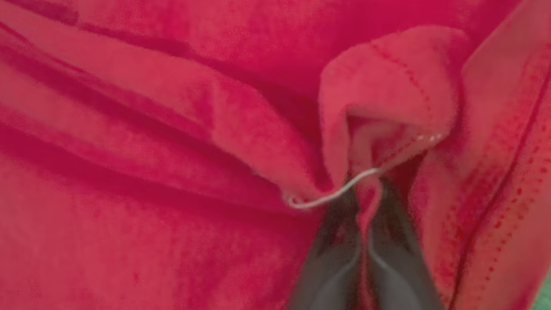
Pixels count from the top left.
which farther the surface at (x=530, y=230) or the surface at (x=248, y=221): the surface at (x=248, y=221)
the surface at (x=234, y=176) or the surface at (x=48, y=71) farther away: the surface at (x=48, y=71)
depth to the surface at (x=150, y=86): 11 cm
spatial distance the surface at (x=248, y=221) to the surface at (x=530, y=230): 7 cm
the surface at (x=150, y=86) distance from the surface at (x=517, y=111): 9 cm
line length the surface at (x=48, y=71) to the surface at (x=437, y=211): 11 cm
